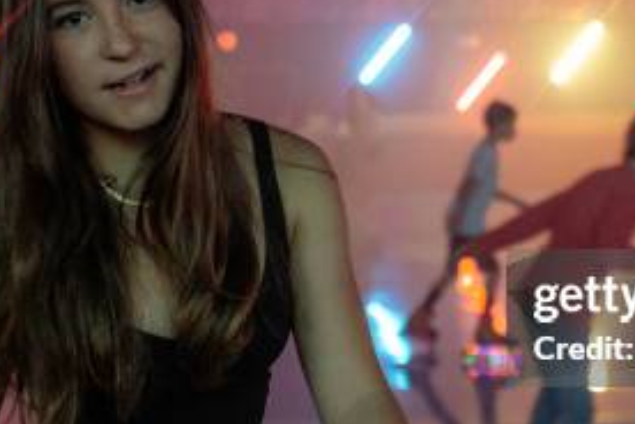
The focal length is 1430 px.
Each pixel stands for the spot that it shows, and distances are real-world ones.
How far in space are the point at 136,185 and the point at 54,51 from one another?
129mm

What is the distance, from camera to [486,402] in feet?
18.6

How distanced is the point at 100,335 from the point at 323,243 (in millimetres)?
203

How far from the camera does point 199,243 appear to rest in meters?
1.11

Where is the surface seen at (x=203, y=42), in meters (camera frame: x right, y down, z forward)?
(-0.09, -0.14, 1.16)

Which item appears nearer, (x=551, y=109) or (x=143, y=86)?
(x=143, y=86)

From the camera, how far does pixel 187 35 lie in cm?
114

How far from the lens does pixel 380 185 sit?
61.5ft

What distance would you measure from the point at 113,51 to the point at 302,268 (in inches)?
9.3

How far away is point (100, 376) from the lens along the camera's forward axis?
3.59 feet

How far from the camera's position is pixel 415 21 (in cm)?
1878

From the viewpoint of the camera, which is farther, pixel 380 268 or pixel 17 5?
pixel 380 268

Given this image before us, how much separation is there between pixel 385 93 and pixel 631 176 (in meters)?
15.6

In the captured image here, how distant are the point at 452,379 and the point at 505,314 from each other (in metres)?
1.93

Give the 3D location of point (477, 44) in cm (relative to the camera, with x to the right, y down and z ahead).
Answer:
(215, -224, 1915)

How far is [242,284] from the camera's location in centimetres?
113

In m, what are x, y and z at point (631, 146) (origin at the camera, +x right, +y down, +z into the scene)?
(0.95, -0.20, 4.29)

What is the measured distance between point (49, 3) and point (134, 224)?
187 millimetres

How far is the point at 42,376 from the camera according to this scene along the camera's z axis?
1.10 m

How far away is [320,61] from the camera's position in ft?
62.0

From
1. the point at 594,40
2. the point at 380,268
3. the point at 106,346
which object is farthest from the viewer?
the point at 594,40

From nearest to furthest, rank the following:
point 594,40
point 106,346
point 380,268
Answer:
point 106,346 → point 380,268 → point 594,40
